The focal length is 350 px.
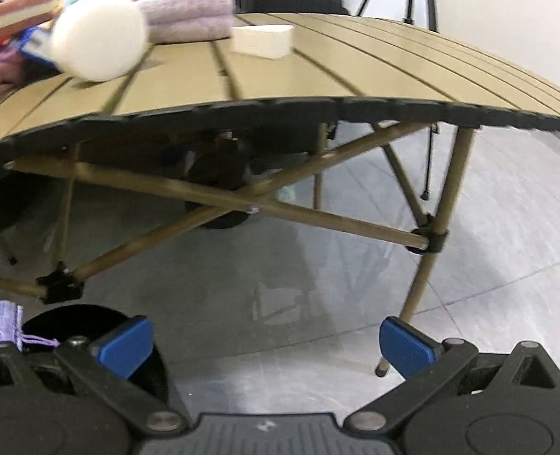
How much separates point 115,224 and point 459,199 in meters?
1.005

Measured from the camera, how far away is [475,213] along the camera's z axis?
92.2 centimetres

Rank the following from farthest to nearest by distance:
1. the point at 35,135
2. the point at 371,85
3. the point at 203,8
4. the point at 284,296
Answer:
the point at 284,296, the point at 203,8, the point at 371,85, the point at 35,135

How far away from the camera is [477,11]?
1540mm

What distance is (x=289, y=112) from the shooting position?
0.485ft

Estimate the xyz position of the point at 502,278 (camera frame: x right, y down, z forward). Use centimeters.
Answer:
(54.8, 12.1, 71.8)

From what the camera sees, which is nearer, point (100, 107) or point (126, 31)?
point (100, 107)

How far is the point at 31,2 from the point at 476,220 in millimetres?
1067

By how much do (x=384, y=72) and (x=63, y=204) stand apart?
1.164 feet

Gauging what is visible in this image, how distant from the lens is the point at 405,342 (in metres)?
0.110

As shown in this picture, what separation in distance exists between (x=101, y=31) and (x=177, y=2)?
0.396 feet

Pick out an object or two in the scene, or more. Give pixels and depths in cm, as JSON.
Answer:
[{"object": "folding table", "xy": [313, 73], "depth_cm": 18.4}, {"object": "white block", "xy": [262, 38], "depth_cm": 21.0}, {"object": "white roll", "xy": [96, 42], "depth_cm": 16.8}, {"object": "bin", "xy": [80, 320], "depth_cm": 32.6}, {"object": "folded lilac towel", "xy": [187, 12], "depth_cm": 26.0}]

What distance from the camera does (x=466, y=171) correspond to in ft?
3.657

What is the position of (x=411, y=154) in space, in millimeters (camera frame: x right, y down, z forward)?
(481, -266, 1183)

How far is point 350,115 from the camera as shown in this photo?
0.153 m

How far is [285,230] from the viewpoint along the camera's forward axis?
0.846 metres

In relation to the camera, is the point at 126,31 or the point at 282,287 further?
the point at 282,287

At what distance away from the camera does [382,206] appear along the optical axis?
0.932 metres
